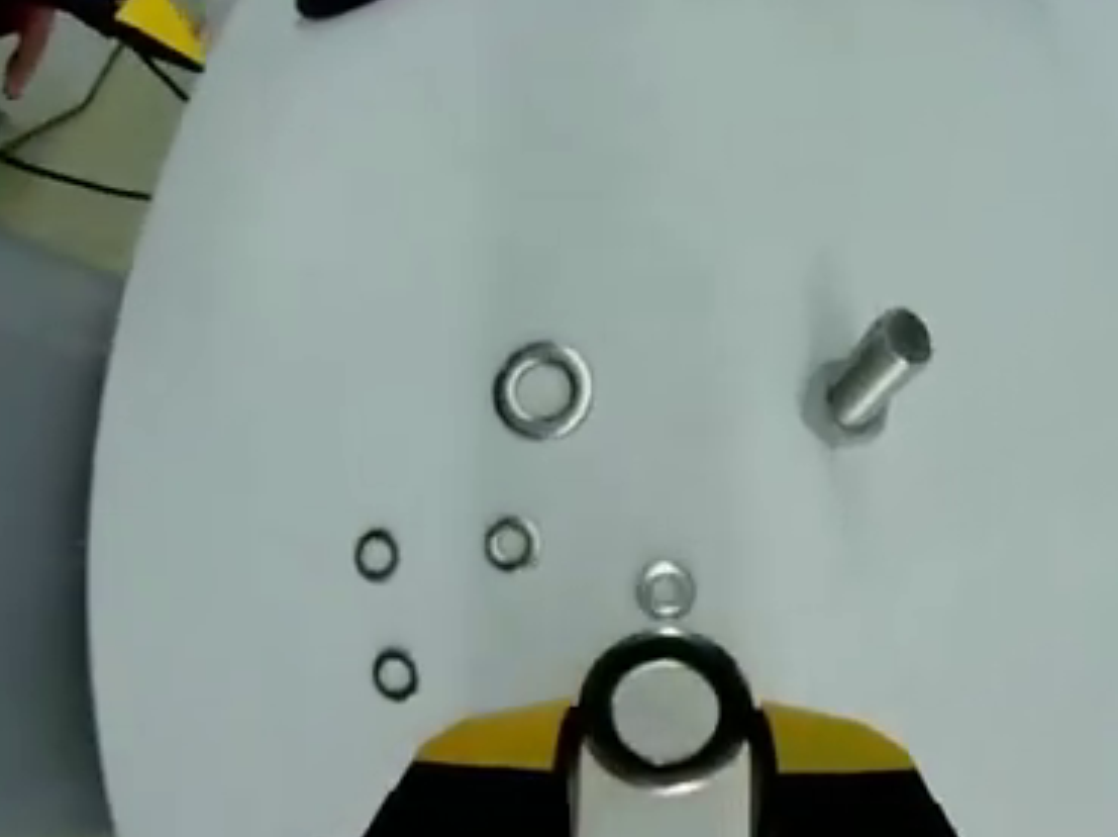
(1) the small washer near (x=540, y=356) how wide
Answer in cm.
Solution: 3.5
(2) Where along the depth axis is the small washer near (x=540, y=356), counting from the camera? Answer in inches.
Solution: 9.2
